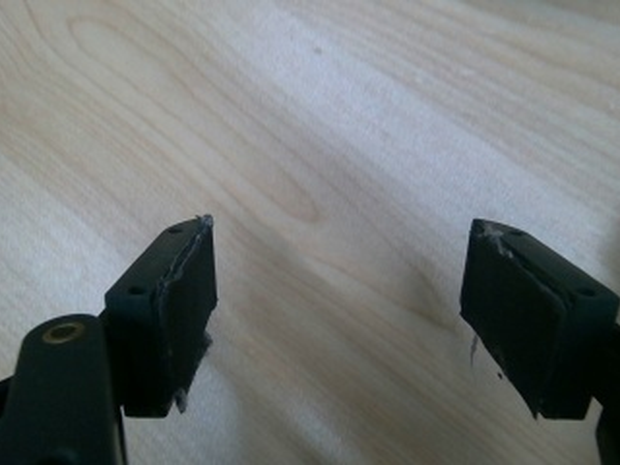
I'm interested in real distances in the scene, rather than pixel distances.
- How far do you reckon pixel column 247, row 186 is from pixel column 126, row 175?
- 3.7 cm
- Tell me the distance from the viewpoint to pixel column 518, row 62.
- 12.7 cm
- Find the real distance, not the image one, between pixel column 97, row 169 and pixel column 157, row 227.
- 2.7 cm
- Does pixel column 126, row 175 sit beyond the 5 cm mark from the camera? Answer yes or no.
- yes
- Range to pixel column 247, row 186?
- 12.3 cm
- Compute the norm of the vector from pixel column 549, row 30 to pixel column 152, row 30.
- 12.3 cm
